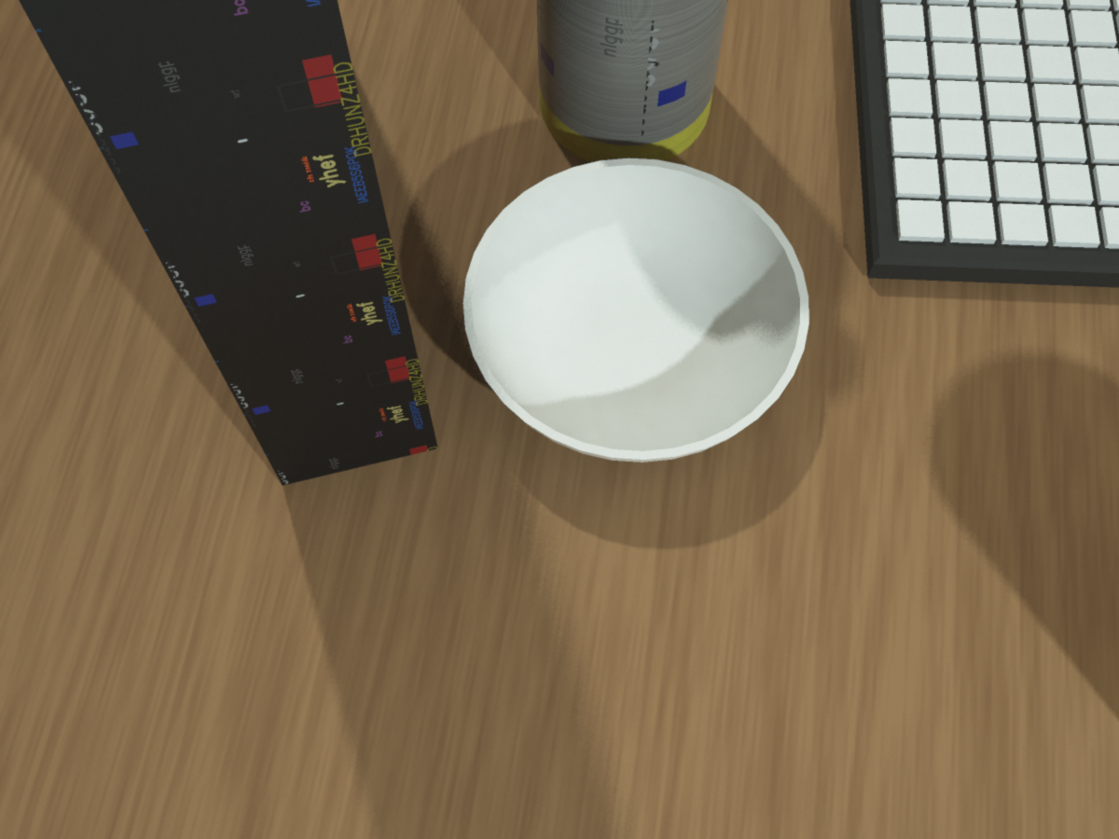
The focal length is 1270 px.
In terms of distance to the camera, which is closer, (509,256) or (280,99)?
(280,99)

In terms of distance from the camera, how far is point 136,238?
1.608ft

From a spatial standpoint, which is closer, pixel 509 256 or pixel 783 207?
pixel 509 256

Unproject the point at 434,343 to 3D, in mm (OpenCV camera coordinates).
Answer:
(-46, -28, 471)

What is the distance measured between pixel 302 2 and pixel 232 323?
0.118 m

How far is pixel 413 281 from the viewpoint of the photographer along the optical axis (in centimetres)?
48.2

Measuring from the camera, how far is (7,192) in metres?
0.499

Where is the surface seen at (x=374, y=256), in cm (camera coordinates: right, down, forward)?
(-4.9, -4.3, 33.3)

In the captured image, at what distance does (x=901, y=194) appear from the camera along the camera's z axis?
1.570ft

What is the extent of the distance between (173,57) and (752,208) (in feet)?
0.824

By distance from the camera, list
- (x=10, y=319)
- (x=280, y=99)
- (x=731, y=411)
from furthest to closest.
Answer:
1. (x=10, y=319)
2. (x=731, y=411)
3. (x=280, y=99)

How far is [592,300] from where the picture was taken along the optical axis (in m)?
0.474

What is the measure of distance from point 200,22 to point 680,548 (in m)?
0.252

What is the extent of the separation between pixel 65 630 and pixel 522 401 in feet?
0.563

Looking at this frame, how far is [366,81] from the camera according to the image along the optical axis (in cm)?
52.2

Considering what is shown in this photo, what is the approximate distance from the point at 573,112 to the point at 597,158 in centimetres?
2.4

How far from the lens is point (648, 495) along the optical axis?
0.445 metres

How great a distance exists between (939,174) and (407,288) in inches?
8.14

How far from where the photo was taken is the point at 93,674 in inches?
16.52

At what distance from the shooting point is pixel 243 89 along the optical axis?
0.265 m

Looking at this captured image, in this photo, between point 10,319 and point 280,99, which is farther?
point 10,319

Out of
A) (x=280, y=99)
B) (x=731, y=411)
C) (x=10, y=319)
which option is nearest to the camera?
(x=280, y=99)

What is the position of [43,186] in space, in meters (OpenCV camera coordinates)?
(-0.203, -0.091, 0.500)
